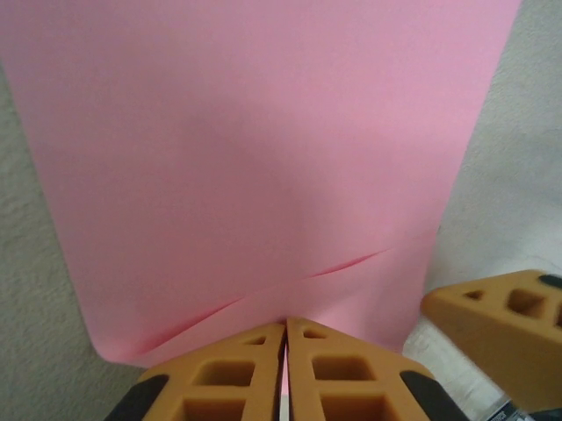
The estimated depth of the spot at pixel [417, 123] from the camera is 0.085 metres.
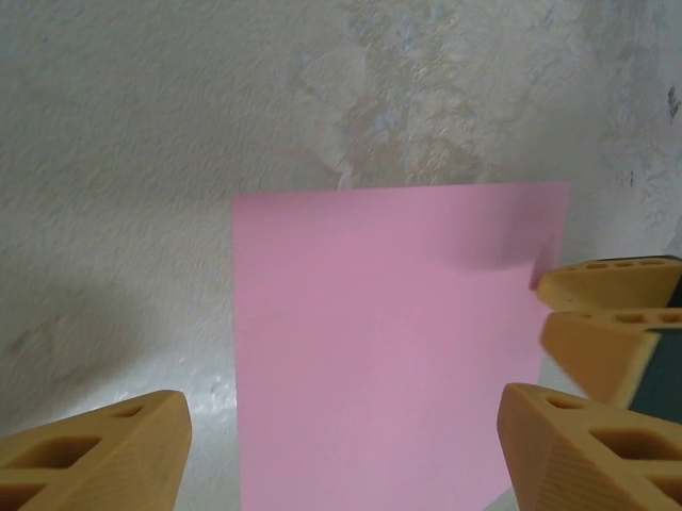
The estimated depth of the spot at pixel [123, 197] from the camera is 0.095 metres.
